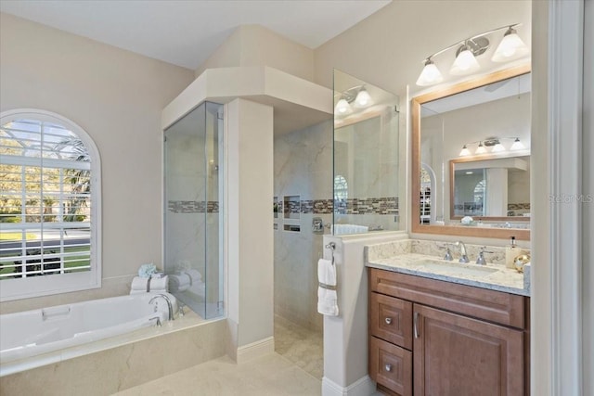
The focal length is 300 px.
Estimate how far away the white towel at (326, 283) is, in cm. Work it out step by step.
Edges: (328, 259), (328, 316)
Actual span: about 36.0 cm
Apparent span = 316 - 259 = 57 px
Depth = focal length * actual span / apparent span = 300 * 36.0 / 57 = 189.5 cm
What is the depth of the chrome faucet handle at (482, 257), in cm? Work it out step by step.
Edges: (486, 246), (476, 263)
Actual span: about 12.4 cm
Apparent span = sqrt((486 - 476)^2 + (263 - 246)^2) = 20 px
Depth = focal length * actual span / apparent span = 300 * 12.4 / 20 = 186.0 cm
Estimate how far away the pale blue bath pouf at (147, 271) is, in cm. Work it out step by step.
Edges: (137, 271), (157, 271)
Actual span: about 20.5 cm
Apparent span = 157 - 137 = 20 px
Depth = focal length * actual span / apparent span = 300 * 20.5 / 20 = 307.5 cm
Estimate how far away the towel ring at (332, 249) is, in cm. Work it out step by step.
Edges: (333, 241), (332, 264)
Actual span: about 14.5 cm
Apparent span = sqrt((333 - 332)^2 + (264 - 241)^2) = 23 px
Depth = focal length * actual span / apparent span = 300 * 14.5 / 23 = 189.1 cm
